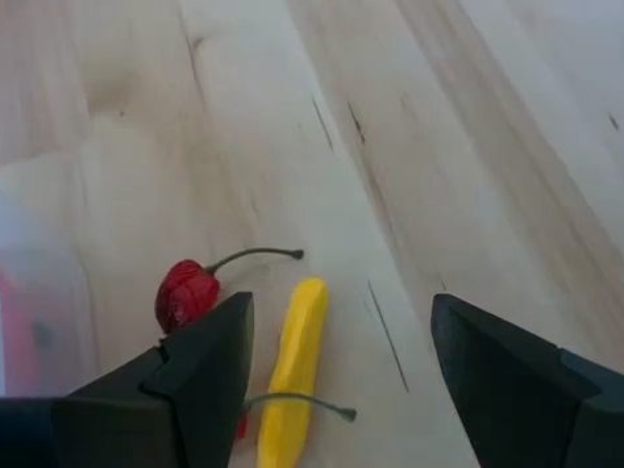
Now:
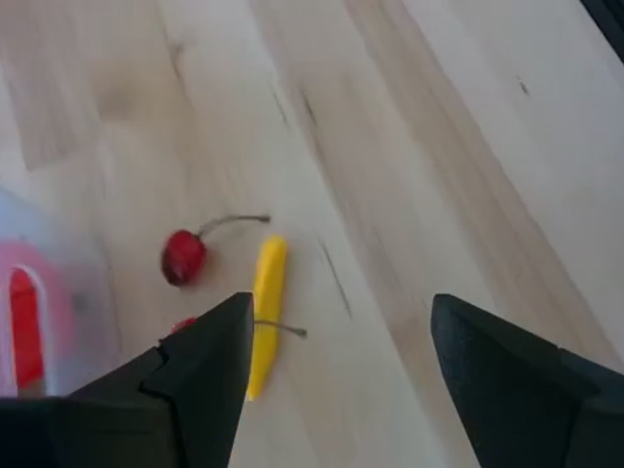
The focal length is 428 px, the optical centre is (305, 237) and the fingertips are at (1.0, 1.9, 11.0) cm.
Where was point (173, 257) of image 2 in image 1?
[175, 295]
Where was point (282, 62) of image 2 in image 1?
[325, 70]
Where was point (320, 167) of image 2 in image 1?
[371, 196]
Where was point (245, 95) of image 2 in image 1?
[278, 103]
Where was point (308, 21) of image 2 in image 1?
[359, 28]
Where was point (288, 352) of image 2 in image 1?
[328, 437]
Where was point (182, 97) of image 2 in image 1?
[198, 99]
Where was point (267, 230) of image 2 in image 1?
[300, 269]
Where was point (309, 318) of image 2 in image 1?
[354, 390]
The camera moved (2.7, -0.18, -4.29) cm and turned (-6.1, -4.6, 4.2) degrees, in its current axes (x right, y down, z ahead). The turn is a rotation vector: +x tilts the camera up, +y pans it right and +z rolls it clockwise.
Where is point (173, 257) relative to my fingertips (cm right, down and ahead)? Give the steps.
Match in image 1: (175, 295)
Lens distortion: small
With the camera's turn undone = (175, 295) rotated by (6.1, 4.6, -4.2) degrees = (216, 256)
Parallax in x = 216 - 173 = 43 px
Pixels from centre = 216 - 305 = -89 px
Depth = (focal length · move right - pixels from centre · move ahead) / parallax = (428 · 2.7 - (-89) · (-4.29)) / 43 = (1155.6 - 381.81) / 43 = 773.79 / 43 = 18.0 cm
Right of the camera = (x - centre x) · depth / focal length = (173 - 305) · 18.0 / 428 = -5.6 cm
Down from the camera = (y - centre y) · depth / focal length = (257 - 237) · 18.0 / 428 = 0.8 cm
From the fingertips = (right, down, depth) - fingertips = (-5.6, 0.8, 18.0) - (1.0, 1.9, 11.0) = (-6.6, -1.1, 7.0) cm
Would closing now pinch that exact spot? no
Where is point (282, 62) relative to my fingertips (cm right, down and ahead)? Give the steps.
Match in image 1: (325, 70)
Lens distortion: small
With the camera's turn undone = (325, 70) rotated by (6.1, 4.6, -4.2) degrees = (347, 11)
Parallax in x = 347 - 282 = 65 px
Pixels from centre = 347 - 305 = 42 px
Depth = (focal length · move right - pixels from centre · move ahead) / parallax = (428 · 2.7 - 42 · (-4.29)) / 65 = (1155.6 - (-180.18)) / 65 = 1335.78 / 65 = 20.6 cm
Right of the camera = (x - centre x) · depth / focal length = (282 - 305) · 20.6 / 428 = -1.1 cm
Down from the camera = (y - centre y) · depth / focal length = (62 - 237) · 20.6 / 428 = -8.4 cm
From the fingertips = (right, down, depth) - fingertips = (-1.1, -8.4, 20.6) - (1.0, 1.9, 11.0) = (-2.1, -10.3, 9.6) cm
Would closing now pinch that exact spot? no
